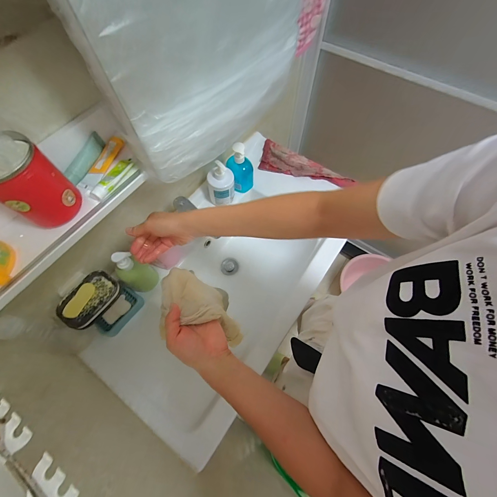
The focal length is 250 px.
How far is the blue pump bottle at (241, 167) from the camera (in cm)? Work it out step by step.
Opposite edges: (233, 145), (249, 190)
Physical span: about 15.0 cm
Apparent span = sqrt((249 - 233)^2 + (190 - 145)^2) = 48 px
Distance = focal length * physical span / apparent span = 250 * 15.0 / 48 = 78.1 cm
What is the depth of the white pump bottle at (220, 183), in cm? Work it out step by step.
Opposite edges: (218, 160), (220, 205)
Physical span: about 13.7 cm
Apparent span = sqrt((220 - 218)^2 + (205 - 160)^2) = 45 px
Distance = focal length * physical span / apparent span = 250 * 13.7 / 45 = 76.1 cm
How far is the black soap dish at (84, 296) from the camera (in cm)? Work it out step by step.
Opposite edges: (64, 324), (112, 277)
Physical span: about 15.7 cm
Apparent span = sqrt((112 - 64)^2 + (324 - 277)^2) = 67 px
Distance = focal length * physical span / apparent span = 250 * 15.7 / 67 = 58.6 cm
